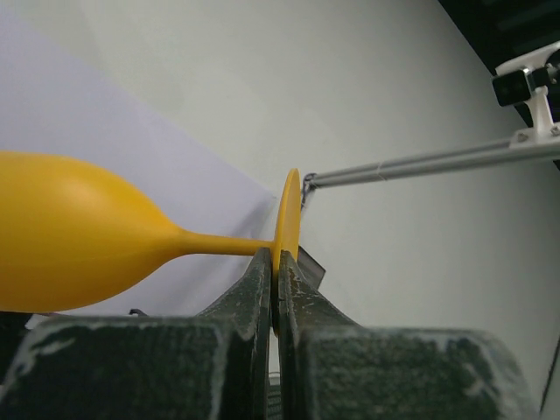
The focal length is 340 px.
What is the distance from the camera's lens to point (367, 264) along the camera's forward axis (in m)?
1.29

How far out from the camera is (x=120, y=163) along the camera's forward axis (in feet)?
2.73

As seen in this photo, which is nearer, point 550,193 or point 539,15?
point 539,15

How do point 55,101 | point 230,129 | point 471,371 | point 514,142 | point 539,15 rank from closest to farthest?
point 471,371, point 514,142, point 55,101, point 230,129, point 539,15

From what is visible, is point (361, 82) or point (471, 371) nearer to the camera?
point (471, 371)

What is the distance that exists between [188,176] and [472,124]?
1568mm

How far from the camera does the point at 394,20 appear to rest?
1.45 m

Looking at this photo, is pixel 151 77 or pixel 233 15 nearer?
pixel 151 77

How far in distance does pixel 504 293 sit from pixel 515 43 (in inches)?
57.87

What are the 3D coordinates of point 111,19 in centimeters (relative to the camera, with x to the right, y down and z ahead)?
(-41.3, -47.4, 83.4)

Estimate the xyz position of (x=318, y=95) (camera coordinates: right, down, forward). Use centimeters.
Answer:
(13.6, -40.7, 119.4)

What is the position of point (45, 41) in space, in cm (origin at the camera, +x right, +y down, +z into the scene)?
(-52.4, -38.2, 75.8)

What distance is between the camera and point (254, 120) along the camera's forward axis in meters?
1.05

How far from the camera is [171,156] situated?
0.90m

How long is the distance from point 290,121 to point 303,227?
350 millimetres

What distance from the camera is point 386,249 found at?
1.35 m

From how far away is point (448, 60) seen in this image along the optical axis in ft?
5.46

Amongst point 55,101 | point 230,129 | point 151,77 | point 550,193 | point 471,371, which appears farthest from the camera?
point 550,193

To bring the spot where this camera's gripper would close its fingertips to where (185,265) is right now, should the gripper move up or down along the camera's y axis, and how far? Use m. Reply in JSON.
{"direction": "down", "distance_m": 0.124}

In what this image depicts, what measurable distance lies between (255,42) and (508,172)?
1.64m

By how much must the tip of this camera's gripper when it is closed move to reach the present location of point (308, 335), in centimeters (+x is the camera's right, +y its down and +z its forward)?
(0.2, -0.6, -11.5)

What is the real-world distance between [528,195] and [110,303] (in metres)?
2.29

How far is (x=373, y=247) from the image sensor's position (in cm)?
130.7

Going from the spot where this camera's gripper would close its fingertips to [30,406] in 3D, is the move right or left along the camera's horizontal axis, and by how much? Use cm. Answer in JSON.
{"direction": "left", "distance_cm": 2.3}

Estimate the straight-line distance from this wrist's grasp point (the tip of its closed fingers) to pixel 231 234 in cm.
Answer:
85.9

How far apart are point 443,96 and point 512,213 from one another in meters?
0.83

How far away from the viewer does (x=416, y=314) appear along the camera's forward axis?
1.43 meters
